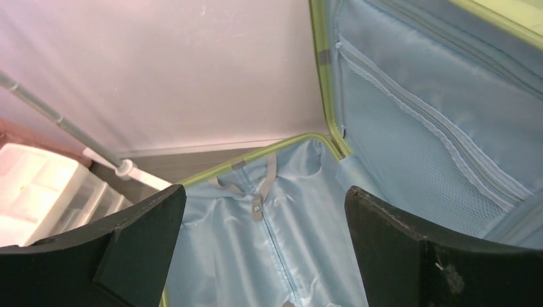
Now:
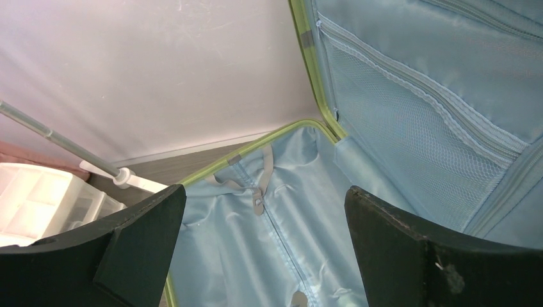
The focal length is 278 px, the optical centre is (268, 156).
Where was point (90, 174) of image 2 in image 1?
[92, 162]
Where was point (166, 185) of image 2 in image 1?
[167, 182]
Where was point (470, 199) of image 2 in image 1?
[469, 234]
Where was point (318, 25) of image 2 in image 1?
[337, 47]
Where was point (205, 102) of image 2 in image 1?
[216, 105]
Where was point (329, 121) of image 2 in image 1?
[335, 137]
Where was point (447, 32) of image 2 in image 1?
[465, 77]
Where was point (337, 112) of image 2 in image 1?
[344, 129]
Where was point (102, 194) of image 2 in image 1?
[104, 185]
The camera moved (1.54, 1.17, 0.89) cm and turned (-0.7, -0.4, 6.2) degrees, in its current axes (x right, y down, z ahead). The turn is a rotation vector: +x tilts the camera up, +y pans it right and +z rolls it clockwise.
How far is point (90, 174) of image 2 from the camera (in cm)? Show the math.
In image 1: (92, 162)
Lens distortion: small
Without the rotation = (92, 162) rotated by (0.7, 0.4, -6.2) degrees = (96, 177)
Shift in x = 96 - 90 = 6 px, too small to triangulate
Estimated depth: about 84.2 cm
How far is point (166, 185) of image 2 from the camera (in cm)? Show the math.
In image 1: (167, 182)
Lens distortion: small
Without the rotation = (167, 182) rotated by (0.7, 0.4, -6.2) degrees = (173, 189)
Shift in x = 173 - 166 = 7 px, too small to triangulate
Estimated depth: about 75.7 cm
